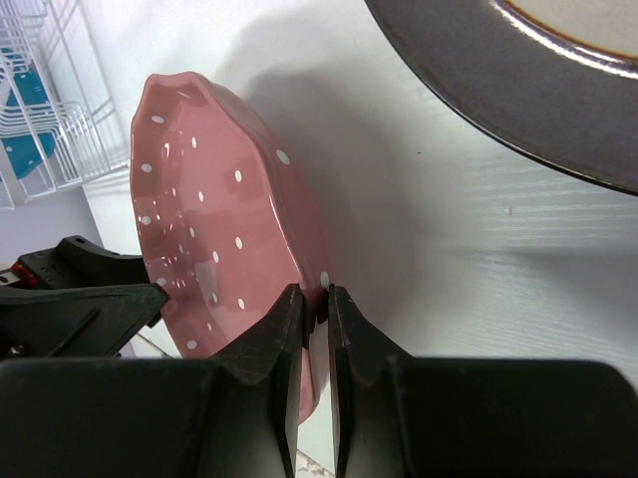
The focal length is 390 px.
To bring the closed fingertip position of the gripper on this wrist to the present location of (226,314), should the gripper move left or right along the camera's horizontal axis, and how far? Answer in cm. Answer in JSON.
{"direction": "left", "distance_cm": 5.5}

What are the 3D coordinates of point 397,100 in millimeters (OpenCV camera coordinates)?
(34, -57, 163)

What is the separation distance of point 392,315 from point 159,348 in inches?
20.88

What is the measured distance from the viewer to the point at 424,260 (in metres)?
0.179

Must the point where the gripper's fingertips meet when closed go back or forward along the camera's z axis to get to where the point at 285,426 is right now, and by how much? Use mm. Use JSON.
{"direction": "back", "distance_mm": 73}

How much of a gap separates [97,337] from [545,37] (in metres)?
0.236

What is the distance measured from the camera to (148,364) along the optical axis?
0.111ft

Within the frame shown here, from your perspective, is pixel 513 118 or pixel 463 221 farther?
pixel 463 221

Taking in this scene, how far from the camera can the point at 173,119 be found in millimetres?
221

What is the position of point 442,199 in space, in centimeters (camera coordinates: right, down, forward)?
(5.2, -1.6, 16.2)

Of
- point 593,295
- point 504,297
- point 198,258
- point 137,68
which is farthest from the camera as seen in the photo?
point 137,68

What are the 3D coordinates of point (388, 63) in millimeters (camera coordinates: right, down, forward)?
(30, -72, 161)

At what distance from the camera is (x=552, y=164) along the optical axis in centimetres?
9.8

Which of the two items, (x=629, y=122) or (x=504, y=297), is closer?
(x=629, y=122)

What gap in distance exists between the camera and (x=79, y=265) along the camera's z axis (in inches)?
12.11

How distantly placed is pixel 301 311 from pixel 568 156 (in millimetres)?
85

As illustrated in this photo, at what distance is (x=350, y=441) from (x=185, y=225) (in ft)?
0.707

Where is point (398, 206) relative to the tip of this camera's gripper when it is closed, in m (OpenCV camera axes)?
(0.038, -0.035, 0.032)

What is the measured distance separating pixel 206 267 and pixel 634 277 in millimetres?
212

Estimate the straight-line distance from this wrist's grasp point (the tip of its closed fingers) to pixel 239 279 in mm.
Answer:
81

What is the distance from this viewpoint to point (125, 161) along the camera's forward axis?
45.1 centimetres

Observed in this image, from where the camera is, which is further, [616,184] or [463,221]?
[463,221]

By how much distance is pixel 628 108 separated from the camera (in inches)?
3.55

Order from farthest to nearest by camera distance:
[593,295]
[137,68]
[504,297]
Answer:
[137,68]
[504,297]
[593,295]

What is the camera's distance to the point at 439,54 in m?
0.113

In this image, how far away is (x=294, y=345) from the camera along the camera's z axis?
99 millimetres

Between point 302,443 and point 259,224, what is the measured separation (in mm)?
243
